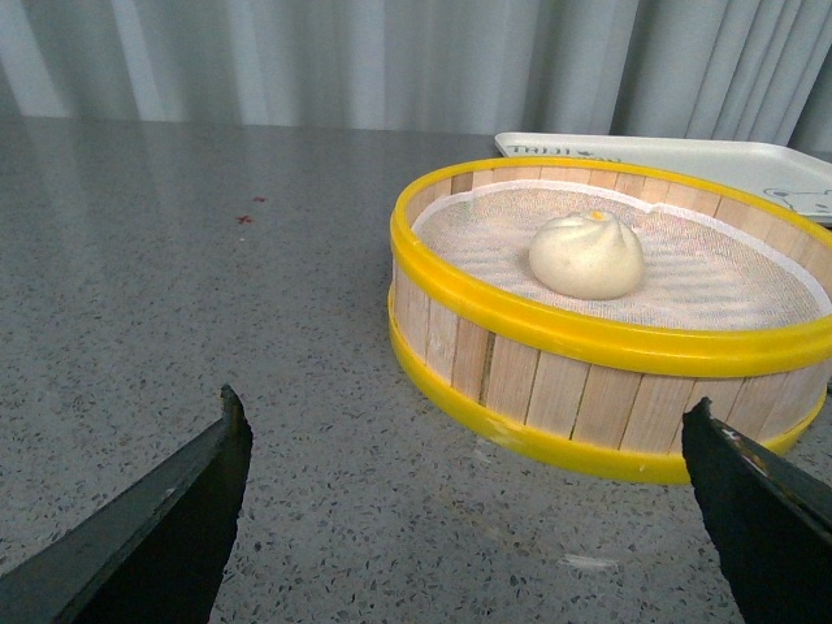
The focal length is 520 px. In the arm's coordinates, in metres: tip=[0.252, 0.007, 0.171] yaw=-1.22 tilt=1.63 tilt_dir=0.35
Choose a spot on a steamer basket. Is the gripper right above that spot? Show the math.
Steamer basket: pixel (581, 393)
Spot straight below the gripper: below the image
Offset right in the image ≈ 0.052 m
Offset up in the image ≈ 0.073 m
Image right, in the arm's axes = (cos(yaw), sin(yaw)) = (cos(-1.22), sin(-1.22)) = (0.344, -0.939)
Image up, in the arm's axes = (-sin(yaw), cos(yaw)) = (0.939, 0.344)
Move = offset right × image right + offset up × image up = 0.052 × (0.344, -0.939) + 0.073 × (0.939, 0.344) = (0.086, -0.024) m
Goal = tip + move = (0.252, 0.007) + (0.086, -0.024) = (0.338, -0.017) m
Distance to move = √(0.086² + (-0.024)²) = 0.089 m
Lined up (within 0.02 m)? 0.089 ≥ 0.02, so no
